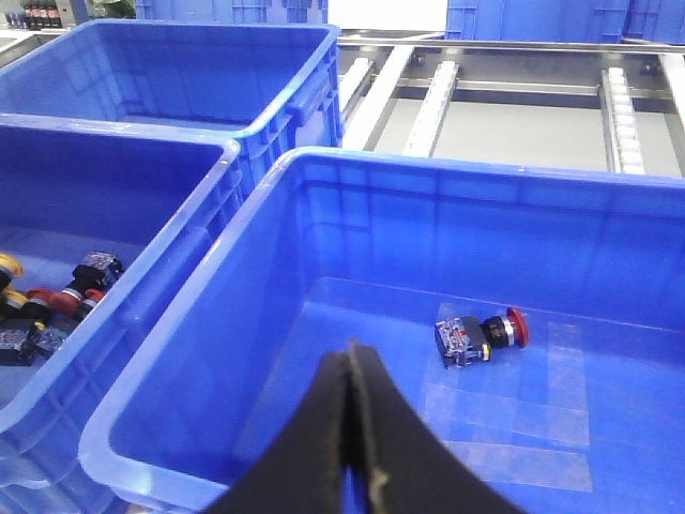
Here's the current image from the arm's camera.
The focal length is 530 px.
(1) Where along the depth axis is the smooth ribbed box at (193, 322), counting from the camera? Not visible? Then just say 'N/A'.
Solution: 35 centimeters
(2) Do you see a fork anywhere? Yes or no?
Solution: No
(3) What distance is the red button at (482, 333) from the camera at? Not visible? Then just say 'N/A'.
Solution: 48 centimeters
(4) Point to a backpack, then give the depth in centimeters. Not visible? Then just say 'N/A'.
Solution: N/A
